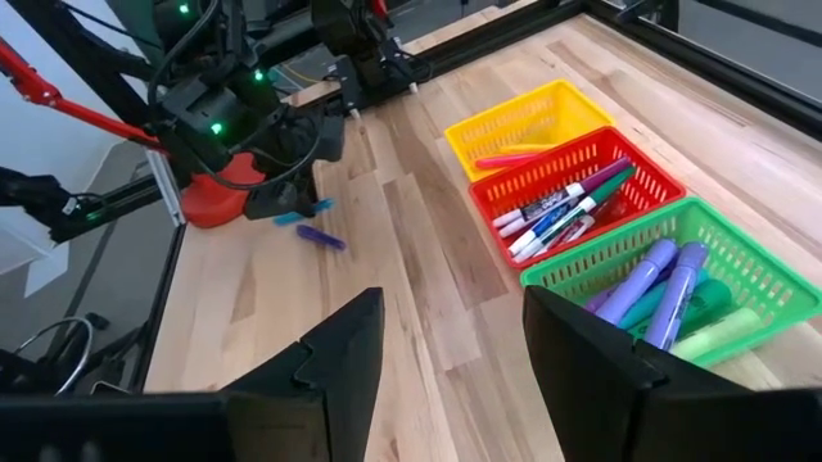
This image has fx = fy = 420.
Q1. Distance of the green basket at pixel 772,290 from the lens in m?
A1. About 0.273 metres.

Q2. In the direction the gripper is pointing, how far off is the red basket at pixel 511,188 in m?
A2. It's 0.311 metres.

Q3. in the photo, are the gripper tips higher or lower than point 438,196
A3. The gripper tips are lower in the photo.

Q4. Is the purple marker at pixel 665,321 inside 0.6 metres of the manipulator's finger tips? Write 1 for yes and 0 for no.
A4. 1

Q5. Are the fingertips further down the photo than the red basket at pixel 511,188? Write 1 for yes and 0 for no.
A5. 1.

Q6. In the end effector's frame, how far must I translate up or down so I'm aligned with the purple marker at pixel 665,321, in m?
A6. You'd move 0.103 metres down.

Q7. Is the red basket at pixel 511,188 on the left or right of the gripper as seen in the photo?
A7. Right, that's it.

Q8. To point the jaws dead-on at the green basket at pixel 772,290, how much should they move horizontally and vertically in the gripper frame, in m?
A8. It's 0.224 metres to the right and 0.078 metres down in the gripper's frame.

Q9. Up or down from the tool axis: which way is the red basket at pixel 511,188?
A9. For pointing at the red basket at pixel 511,188, the required vertical shift in gripper coordinates is down.

